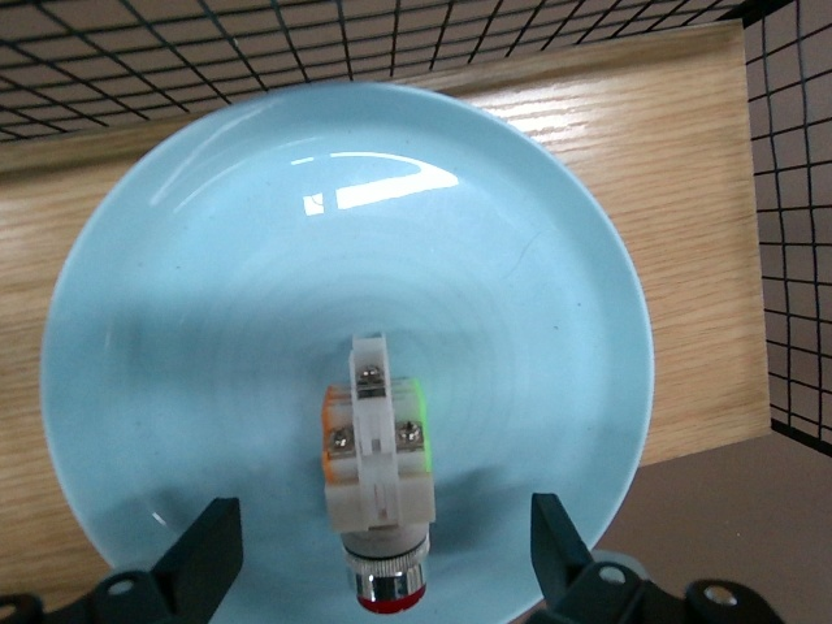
<question>If this photo were rotated 90 degrees counterclockwise, would the plate at <195, 300> end up nearer the bottom or top?</question>
<answer>bottom</answer>
<question>Dragging the plate at <195, 300> to the right in the image: toward the centre or away from the centre?</question>
<answer>toward the centre</answer>
